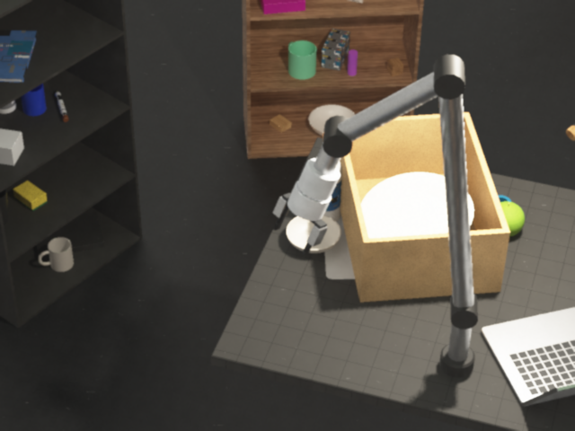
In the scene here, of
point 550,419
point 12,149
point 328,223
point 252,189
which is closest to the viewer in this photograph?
point 550,419

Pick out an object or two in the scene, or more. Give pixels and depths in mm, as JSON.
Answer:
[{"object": "bowl", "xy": [303, 229], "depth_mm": 3074}]

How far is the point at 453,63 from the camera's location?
2307 millimetres

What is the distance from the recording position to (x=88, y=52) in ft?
12.462

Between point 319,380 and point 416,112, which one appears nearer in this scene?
point 319,380

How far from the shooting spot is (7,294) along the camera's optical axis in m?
4.031

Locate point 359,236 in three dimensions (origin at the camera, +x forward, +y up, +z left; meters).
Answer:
(2.856, -0.043, -0.148)

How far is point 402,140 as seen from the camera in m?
3.145

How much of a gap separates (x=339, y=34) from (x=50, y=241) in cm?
117.7

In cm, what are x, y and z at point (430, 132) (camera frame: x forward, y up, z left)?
(313.9, 18.7, -32.2)

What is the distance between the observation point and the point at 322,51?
4673mm

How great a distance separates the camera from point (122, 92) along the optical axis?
13.230 feet

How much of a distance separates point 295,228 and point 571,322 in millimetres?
631

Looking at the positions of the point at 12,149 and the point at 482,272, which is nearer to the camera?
the point at 482,272

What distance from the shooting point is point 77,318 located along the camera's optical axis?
4.138m

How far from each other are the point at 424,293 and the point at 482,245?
168 mm

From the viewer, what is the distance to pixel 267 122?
15.851ft

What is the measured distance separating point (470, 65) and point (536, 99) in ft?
0.976
